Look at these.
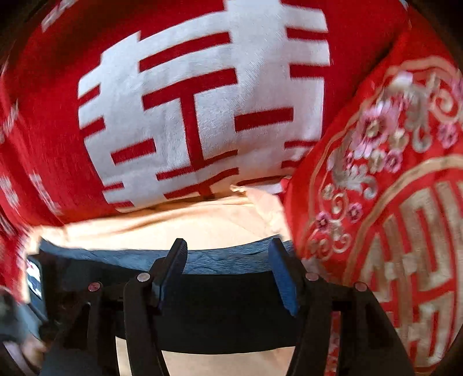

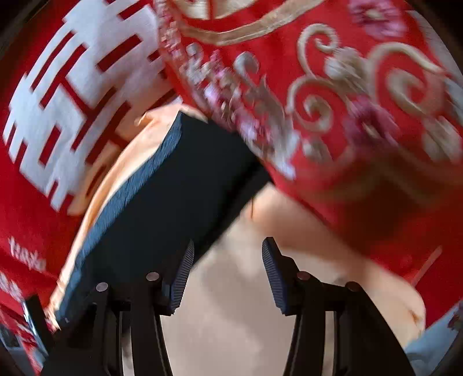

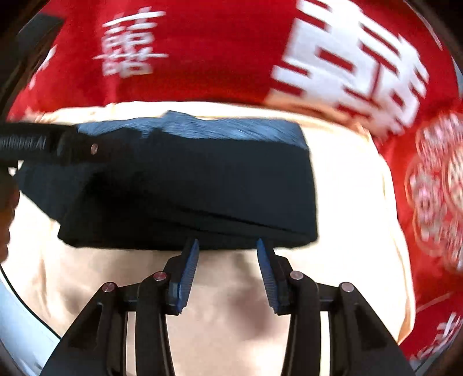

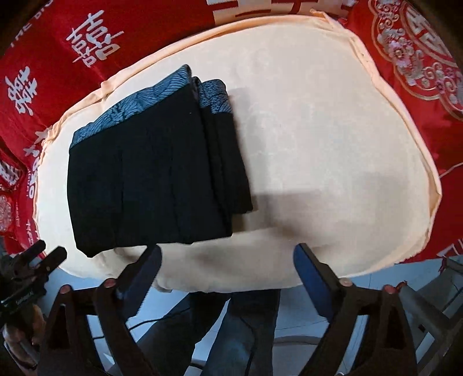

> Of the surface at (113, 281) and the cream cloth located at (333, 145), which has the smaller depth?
The surface at (113, 281) is closer.
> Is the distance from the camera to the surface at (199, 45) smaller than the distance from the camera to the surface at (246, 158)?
nope
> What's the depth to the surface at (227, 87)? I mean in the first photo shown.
Looks like 17.0 centimeters.
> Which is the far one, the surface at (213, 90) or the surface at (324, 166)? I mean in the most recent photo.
The surface at (324, 166), I'd say.
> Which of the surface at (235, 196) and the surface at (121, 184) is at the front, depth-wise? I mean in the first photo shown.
The surface at (121, 184) is nearer the lens.
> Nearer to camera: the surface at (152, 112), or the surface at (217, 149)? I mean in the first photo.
The surface at (152, 112) is closest.
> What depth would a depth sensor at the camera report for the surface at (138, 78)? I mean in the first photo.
15.1 centimeters, roughly.
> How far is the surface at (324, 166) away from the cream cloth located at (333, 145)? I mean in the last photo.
Straight line: 3.3 centimeters.
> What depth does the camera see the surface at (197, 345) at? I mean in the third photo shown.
The surface at (197, 345) sits about 15.3 centimeters away.
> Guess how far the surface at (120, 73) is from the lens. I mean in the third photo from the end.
Somewhere near 17.6 centimeters.
